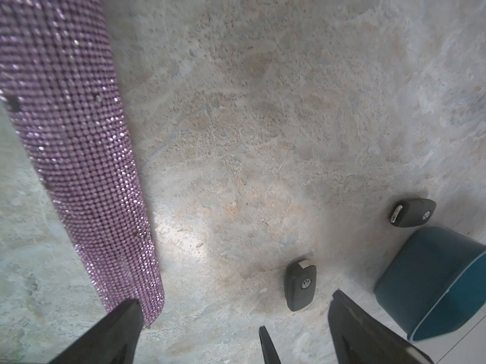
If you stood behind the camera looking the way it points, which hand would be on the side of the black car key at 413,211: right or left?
Right

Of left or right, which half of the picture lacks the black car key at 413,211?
Left

